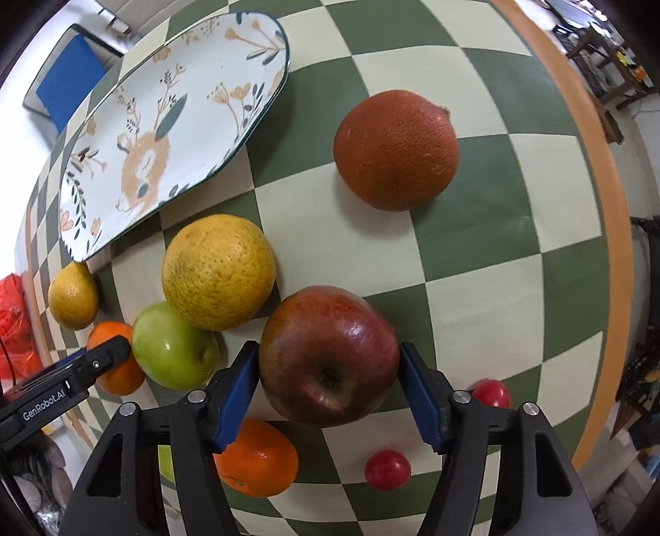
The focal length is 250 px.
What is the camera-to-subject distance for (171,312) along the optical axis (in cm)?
12.1

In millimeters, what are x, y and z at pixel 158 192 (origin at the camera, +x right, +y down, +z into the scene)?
(-113, -58, 135)

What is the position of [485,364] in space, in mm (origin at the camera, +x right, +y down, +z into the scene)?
(97, 52, 129)

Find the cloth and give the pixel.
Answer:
(611,231)

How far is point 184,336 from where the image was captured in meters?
0.118

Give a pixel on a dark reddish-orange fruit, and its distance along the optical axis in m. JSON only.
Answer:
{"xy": [396, 151], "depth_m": 0.079}

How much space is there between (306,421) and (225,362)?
0.090 meters

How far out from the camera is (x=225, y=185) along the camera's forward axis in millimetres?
141

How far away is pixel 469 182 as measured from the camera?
118 millimetres

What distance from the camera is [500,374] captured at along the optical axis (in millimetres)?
128

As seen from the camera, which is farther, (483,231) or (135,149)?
(135,149)

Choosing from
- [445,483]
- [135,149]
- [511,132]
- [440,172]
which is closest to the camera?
[445,483]

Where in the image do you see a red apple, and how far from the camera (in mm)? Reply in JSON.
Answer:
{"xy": [329, 357], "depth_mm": 88}

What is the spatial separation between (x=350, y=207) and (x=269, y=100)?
0.072 metres

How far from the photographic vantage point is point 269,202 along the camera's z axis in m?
0.138

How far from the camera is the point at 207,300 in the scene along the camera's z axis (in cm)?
9.4

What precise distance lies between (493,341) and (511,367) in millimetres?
28

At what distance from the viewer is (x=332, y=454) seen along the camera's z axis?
15.4 centimetres

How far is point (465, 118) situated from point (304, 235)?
12.1 centimetres

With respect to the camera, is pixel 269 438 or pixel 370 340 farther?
pixel 269 438
